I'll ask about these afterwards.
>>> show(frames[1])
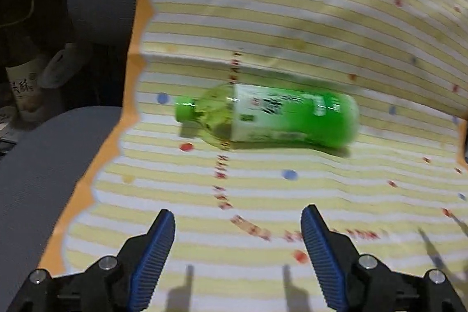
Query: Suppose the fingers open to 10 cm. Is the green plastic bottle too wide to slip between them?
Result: no
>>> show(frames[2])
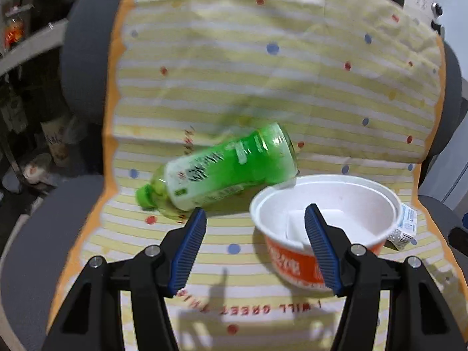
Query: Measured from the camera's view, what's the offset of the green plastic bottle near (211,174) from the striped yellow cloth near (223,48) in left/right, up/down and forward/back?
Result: 0.8 cm left, 15.4 cm down, 0.3 cm back
